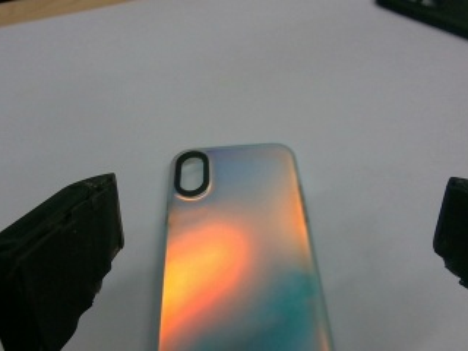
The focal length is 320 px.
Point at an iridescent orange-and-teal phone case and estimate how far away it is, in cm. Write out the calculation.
Location: (234, 247)
Edges: (165, 247), (310, 247)
Size in the image = 310 - 165 = 145 px
Actual size ≈ 7.2 cm
Depth = focal length · actual size / size in the image = 320 · 7.2 / 145 = 15.9 cm
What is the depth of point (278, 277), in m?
0.150
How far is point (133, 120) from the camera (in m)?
0.215
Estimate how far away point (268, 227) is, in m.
0.165
